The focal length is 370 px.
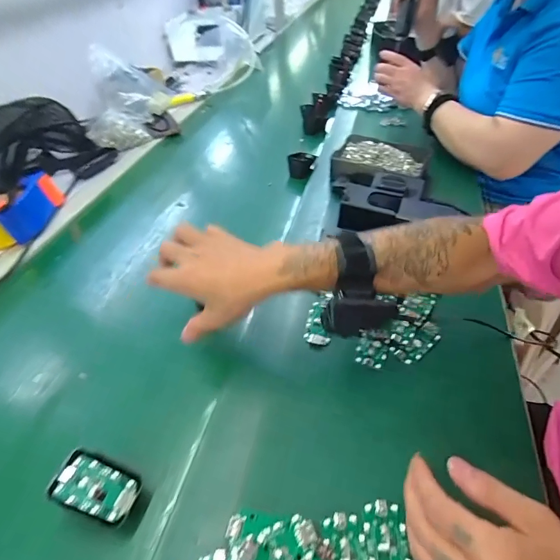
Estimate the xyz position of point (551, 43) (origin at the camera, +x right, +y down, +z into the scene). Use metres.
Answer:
(0.415, -0.363, 0.544)

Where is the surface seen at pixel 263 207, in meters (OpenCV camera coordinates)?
(-0.067, -0.300, 1.479)

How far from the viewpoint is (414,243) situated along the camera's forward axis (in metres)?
0.343

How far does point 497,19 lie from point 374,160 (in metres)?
0.361

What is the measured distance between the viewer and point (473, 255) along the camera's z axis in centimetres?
34.4

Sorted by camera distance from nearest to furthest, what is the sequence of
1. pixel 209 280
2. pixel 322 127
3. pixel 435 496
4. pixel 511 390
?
pixel 435 496
pixel 209 280
pixel 511 390
pixel 322 127

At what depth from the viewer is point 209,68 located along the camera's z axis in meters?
1.311

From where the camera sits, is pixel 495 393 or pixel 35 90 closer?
pixel 495 393

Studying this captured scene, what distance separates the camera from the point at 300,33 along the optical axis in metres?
2.341

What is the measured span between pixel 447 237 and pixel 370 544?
26.1cm

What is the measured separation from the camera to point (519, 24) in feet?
2.031

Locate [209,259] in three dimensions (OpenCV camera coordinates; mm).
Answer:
(-70, -22, 366)

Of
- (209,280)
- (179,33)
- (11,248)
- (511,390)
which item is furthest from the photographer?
(179,33)

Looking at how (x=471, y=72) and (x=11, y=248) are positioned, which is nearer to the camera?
(x=11, y=248)

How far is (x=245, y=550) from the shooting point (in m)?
0.278

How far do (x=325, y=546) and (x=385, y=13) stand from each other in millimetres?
2327

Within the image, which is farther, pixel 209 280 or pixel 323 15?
pixel 323 15

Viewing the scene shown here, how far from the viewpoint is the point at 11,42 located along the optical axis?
1.212 meters

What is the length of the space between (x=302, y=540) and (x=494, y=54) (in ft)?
2.649

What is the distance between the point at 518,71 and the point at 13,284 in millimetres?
916

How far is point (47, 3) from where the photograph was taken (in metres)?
1.140

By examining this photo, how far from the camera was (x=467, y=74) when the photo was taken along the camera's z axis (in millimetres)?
757

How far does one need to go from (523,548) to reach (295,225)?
0.440m
